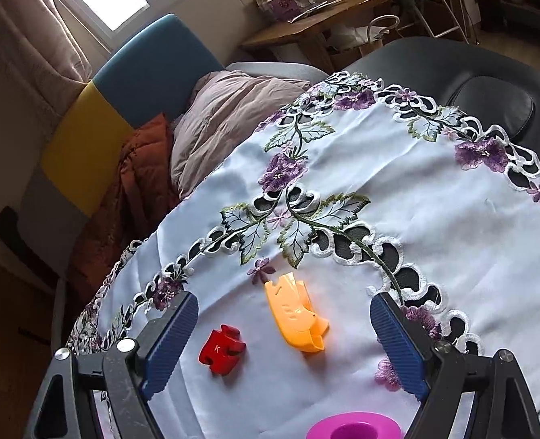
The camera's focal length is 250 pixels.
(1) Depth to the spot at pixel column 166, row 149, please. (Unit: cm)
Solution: That's 58.4 cm.
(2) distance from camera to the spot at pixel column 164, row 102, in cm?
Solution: Estimated at 73.3 cm.
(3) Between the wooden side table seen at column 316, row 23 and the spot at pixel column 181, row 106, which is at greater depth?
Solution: That's the spot at pixel column 181, row 106.
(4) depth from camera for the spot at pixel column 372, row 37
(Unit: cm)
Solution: Roughly 66.3 cm from the viewpoint.
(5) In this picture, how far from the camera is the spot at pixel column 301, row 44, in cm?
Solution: The depth is 63.2 cm.
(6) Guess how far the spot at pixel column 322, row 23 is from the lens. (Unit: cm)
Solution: About 57.7 cm from the camera.
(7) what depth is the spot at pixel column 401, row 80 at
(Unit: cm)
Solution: About 28.0 cm from the camera.
